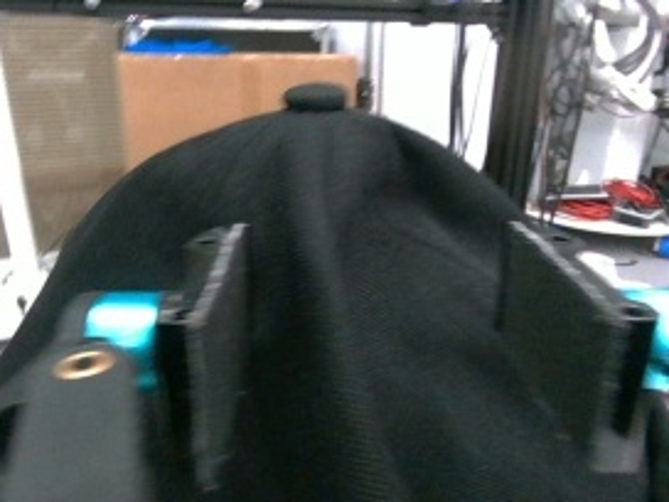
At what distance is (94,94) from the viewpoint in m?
2.181

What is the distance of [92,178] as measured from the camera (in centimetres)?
231.1

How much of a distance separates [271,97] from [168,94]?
31.1cm

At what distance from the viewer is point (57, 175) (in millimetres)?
2242

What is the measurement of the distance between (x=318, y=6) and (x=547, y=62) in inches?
21.14

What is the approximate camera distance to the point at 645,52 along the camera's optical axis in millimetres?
2547

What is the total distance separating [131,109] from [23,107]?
2.850 feet

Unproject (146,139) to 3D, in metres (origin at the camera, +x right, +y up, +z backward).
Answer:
(-0.560, 0.333, -1.572)

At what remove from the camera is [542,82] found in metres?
1.170

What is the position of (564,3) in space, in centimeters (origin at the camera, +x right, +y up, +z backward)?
(107.6, 115.9, -249.8)

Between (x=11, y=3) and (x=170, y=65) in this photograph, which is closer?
(x=11, y=3)

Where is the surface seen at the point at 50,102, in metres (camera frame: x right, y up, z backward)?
(-1.147, 0.601, -2.114)

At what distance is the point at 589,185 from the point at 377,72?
1.637m

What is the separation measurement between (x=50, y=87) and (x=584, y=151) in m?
2.578

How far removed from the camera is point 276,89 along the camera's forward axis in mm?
1650

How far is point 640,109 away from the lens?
2510 mm

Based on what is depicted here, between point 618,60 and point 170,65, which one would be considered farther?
point 618,60

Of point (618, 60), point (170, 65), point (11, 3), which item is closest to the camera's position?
point (11, 3)

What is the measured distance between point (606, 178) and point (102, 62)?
2496 mm

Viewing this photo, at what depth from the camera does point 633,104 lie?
2505mm

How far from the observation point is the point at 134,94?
1.509m

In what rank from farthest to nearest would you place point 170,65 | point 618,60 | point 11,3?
point 618,60, point 170,65, point 11,3
